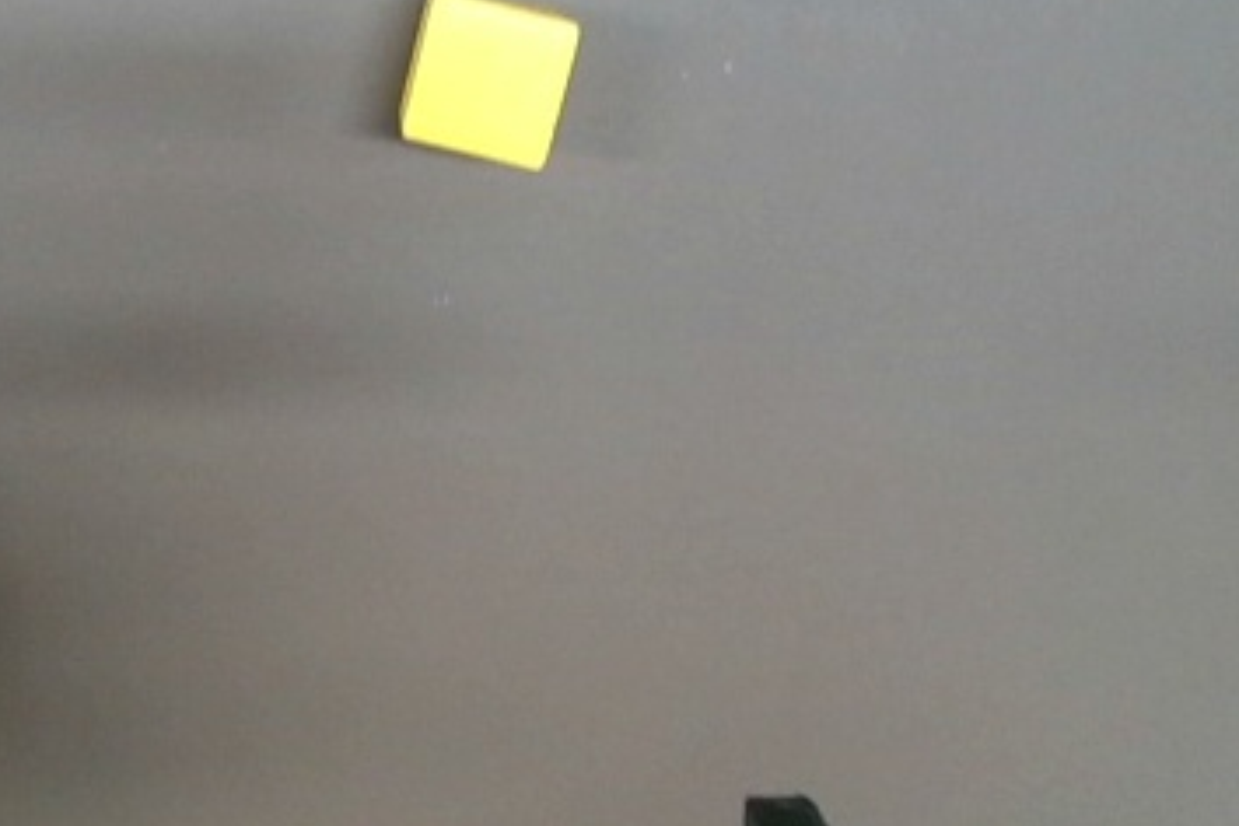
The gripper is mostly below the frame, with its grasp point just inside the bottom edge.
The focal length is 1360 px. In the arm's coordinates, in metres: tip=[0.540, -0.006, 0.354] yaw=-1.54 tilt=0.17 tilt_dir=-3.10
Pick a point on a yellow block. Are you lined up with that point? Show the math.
Yellow block: at (491, 61)
Where the gripper would land: (394, 217)
Offset right in the picture ~ 0.034 m
Offset up in the picture ~ 0.062 m
Picture right, in the arm's axes = (cos(yaw), sin(yaw)) = (cos(-1.54), sin(-1.54)) = (0.031, -1.000)
Picture up, in the arm's axes = (-sin(yaw), cos(yaw)) = (1.000, 0.031)
Move = offset right * picture right + offset up * picture up = 0.034 * (0.031, -1.000) + 0.062 * (1.000, 0.031) = (0.063, -0.032) m
Target = tip + move = (0.540, -0.006) + (0.063, -0.032) = (0.603, -0.038) m
Length of the move = sqrt(0.063**2 + (-0.032)**2) = 0.071 m
Lined up (within 0.02 m)? 0.071 >= 0.02, so no
